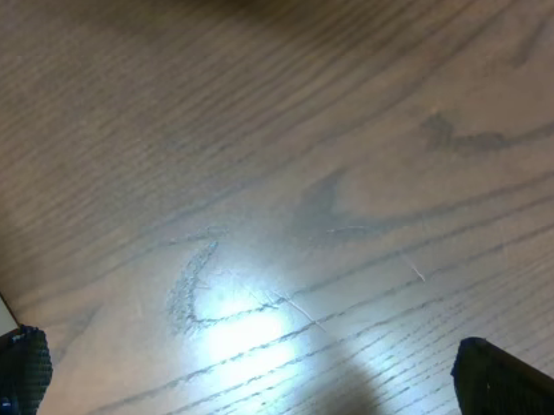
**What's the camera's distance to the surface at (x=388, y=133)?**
226 mm

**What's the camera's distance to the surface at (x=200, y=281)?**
242 mm

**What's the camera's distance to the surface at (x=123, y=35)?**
212 mm

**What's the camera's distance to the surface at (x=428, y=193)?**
234 mm

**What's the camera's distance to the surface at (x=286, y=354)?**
253 mm

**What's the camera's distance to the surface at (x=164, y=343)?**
250 mm

